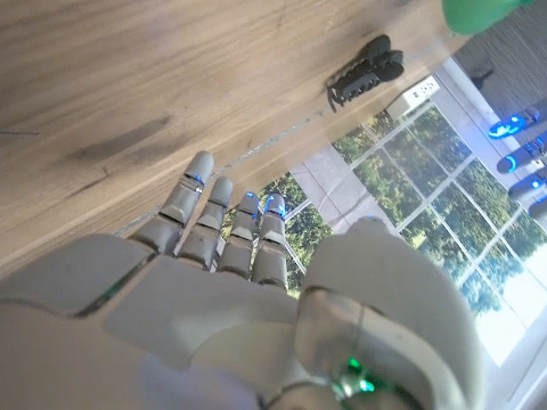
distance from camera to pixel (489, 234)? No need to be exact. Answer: 28 in
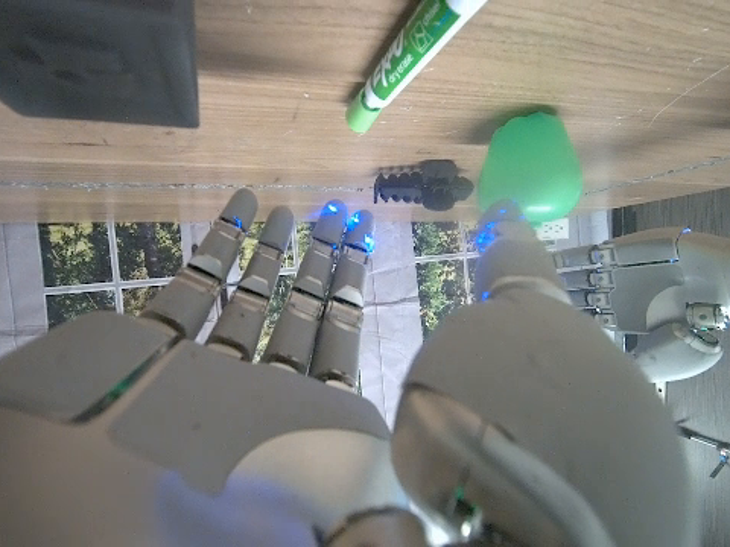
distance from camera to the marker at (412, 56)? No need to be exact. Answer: 6 in
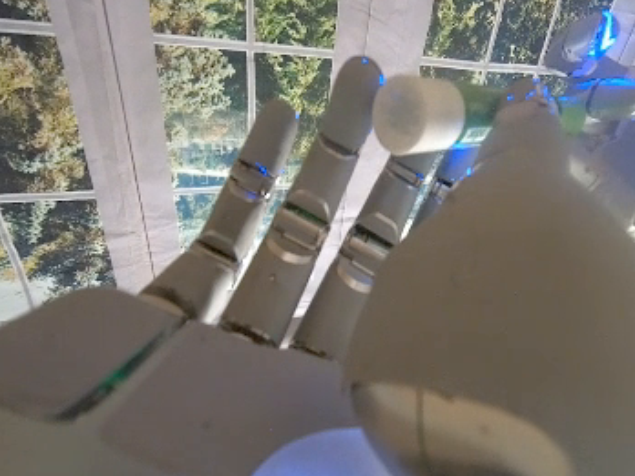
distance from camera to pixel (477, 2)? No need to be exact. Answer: 24 in
